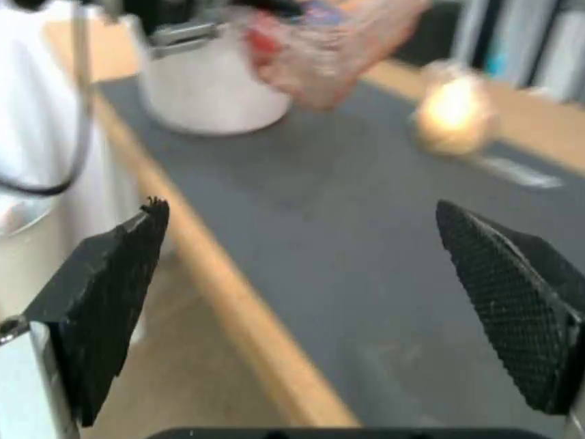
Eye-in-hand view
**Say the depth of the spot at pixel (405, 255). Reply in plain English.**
The distance between the camera and the spot at pixel (405, 255) comes out to 27.8cm.

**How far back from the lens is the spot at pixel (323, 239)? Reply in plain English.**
The camera is separated from the spot at pixel (323, 239) by 28.4cm.

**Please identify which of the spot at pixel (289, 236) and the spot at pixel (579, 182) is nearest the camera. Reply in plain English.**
From the camera's viewpoint, the closer of the spot at pixel (289, 236) and the spot at pixel (579, 182) is the spot at pixel (289, 236).

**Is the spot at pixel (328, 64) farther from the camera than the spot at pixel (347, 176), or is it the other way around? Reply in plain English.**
In this photo, of the spot at pixel (328, 64) and the spot at pixel (347, 176), the more distant one is the spot at pixel (347, 176).

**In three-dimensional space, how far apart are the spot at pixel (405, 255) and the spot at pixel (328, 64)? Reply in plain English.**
The real-world distance between the spot at pixel (405, 255) and the spot at pixel (328, 64) is approximately 13.6cm.

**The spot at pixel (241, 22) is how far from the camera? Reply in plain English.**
The z-distance from the camera to the spot at pixel (241, 22) is 23.7cm.

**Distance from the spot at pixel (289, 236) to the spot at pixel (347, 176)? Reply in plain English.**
Measured point to point, the spot at pixel (347, 176) and the spot at pixel (289, 236) are 10.4cm apart.

